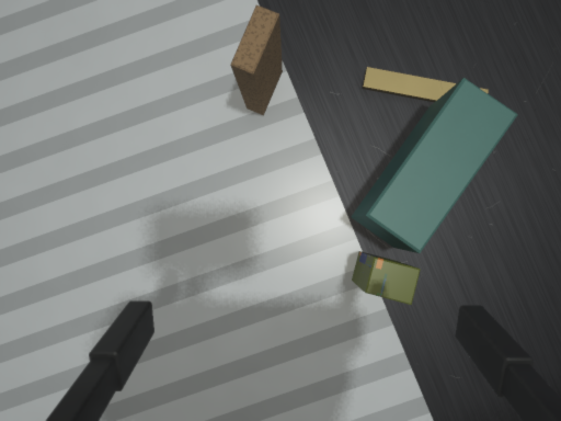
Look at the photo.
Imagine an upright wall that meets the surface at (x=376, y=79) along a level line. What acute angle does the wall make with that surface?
about 90°

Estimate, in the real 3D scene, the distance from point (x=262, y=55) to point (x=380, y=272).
about 13.5cm

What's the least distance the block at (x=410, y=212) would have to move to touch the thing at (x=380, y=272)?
about 0.8cm

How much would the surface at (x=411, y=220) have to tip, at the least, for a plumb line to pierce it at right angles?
about 0°

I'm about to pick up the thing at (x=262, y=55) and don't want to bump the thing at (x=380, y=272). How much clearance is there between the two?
about 11.7cm

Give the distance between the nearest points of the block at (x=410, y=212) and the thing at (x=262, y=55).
about 9.2cm

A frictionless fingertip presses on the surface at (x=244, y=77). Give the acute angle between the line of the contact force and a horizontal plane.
about 0°

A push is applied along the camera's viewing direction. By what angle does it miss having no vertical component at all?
about 87°

